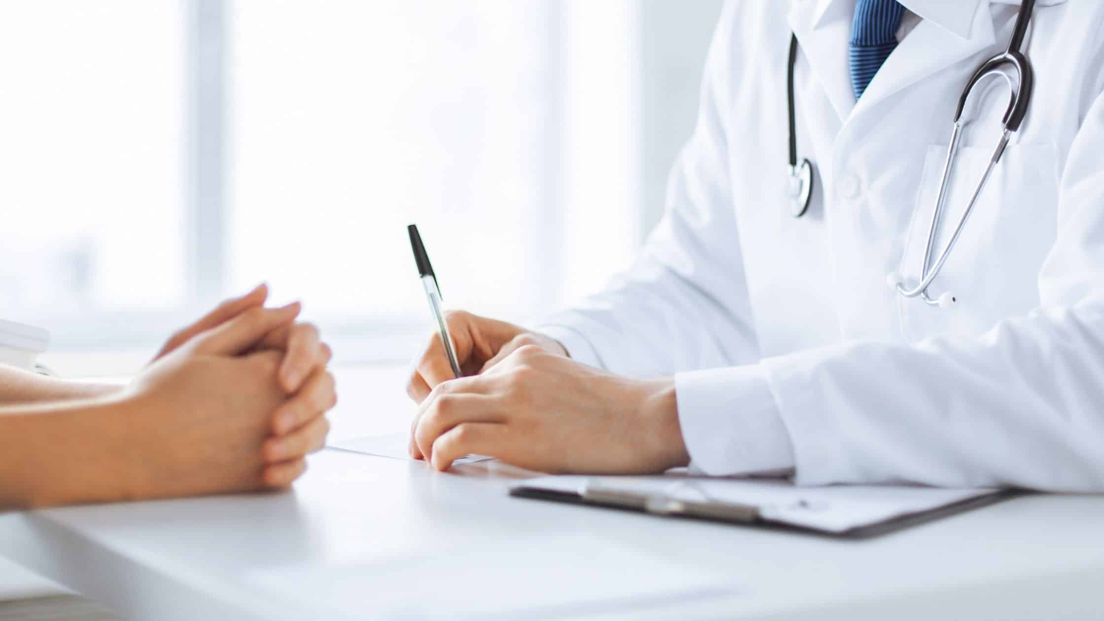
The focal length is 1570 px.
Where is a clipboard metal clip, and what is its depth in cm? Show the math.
Location: (670, 504)
Edge pixels: (580, 493), (759, 515)
Span in the image = sqrt((759 - 580)^2 + (515 - 493)^2) = 180 px
True span: about 10.4 cm
Depth = focal length * true span / span in the image = 1570 * 10.4 / 180 = 90.7 cm
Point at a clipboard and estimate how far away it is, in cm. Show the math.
Location: (766, 500)
Edge pixels: (510, 492), (1005, 496)
Span in the image = sqrt((1005 - 510)^2 + (496 - 492)^2) = 495 px
True span: about 29.3 cm
Depth = focal length * true span / span in the image = 1570 * 29.3 / 495 = 92.9 cm
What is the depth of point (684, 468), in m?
1.074
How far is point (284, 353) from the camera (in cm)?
103.8
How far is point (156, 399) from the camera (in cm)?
96.5
